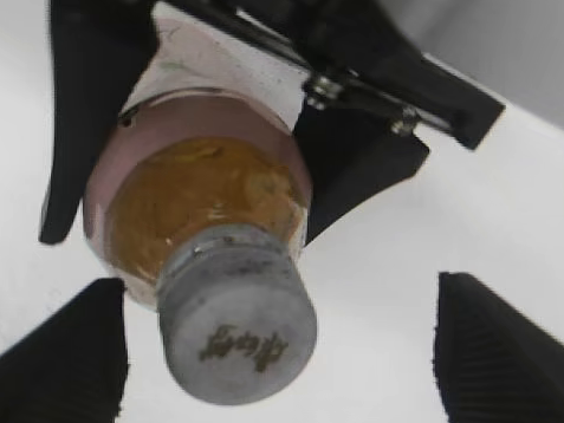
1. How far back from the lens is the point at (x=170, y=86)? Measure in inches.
Approximately 6.5in.
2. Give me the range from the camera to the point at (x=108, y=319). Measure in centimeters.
Roughly 10.6cm from the viewpoint.
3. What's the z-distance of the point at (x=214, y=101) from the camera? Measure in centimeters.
That's 15.6cm.
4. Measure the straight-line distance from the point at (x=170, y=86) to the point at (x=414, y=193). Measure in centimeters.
They're about 23.3cm apart.
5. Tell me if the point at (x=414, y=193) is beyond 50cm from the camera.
No
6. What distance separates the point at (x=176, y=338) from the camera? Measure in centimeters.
10.9cm.
